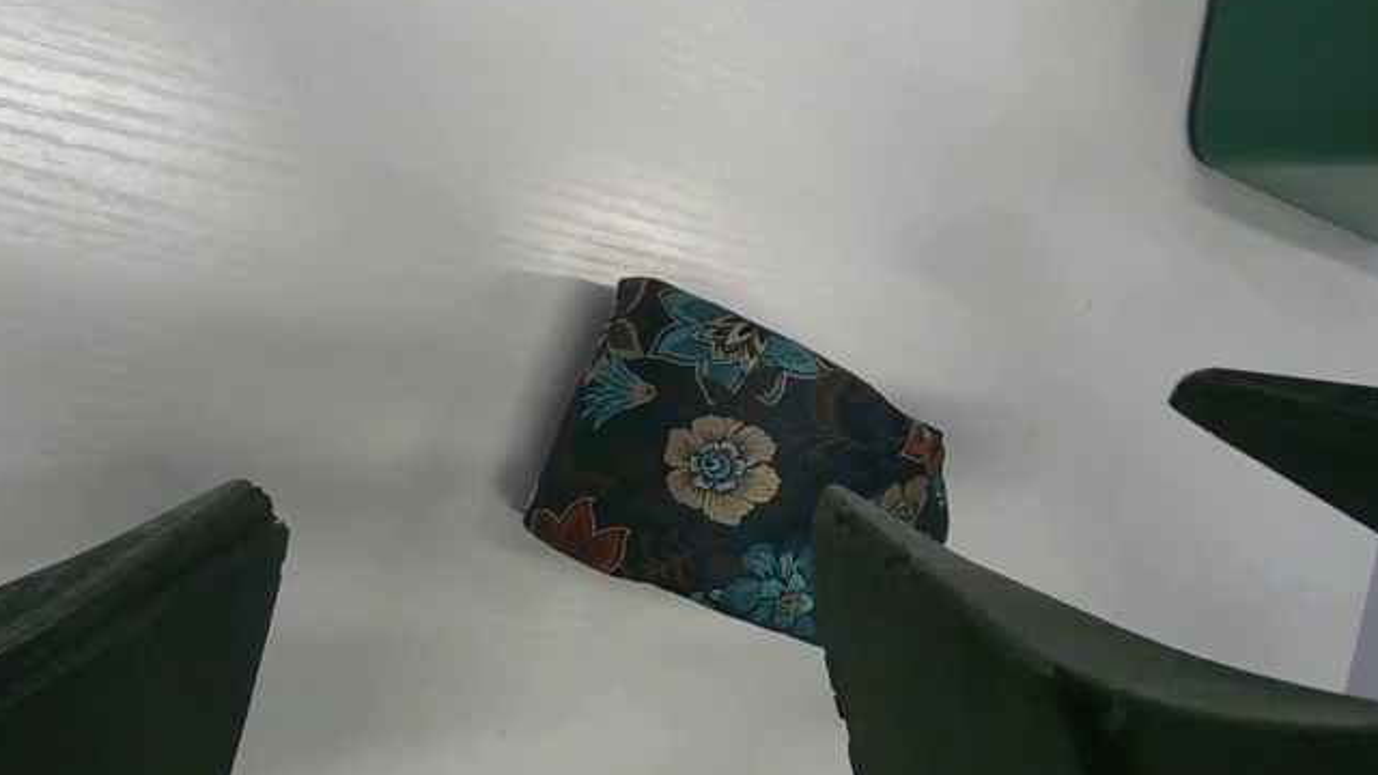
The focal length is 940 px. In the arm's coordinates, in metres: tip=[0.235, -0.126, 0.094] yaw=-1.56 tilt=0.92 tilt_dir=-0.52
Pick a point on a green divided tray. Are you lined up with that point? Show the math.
Green divided tray: pixel (1333, 63)
Spot straight below the gripper: (354, 424)
Gap right in the image ≈ 0.383 m
Gap up in the image ≈ 0.120 m
Image right, in the arm's axes = (cos(yaw), sin(yaw)) = (cos(-1.56), sin(-1.56)) = (0.011, -1.000)
Image up, in the arm's axes = (-sin(yaw), cos(yaw)) = (1.000, 0.011)
Move = gap right × image right + gap up × image up = 0.383 × (0.011, -1.000) + 0.120 × (1.000, 0.011) = (0.124, -0.382) m
Target = tip + move = (0.235, -0.126) + (0.124, -0.382) = (0.359, -0.508) m
Distance to move = √(0.124² + (-0.382)²) = 0.402 m
Lined up (within 0.02 m)? 0.402 ≥ 0.02, so no
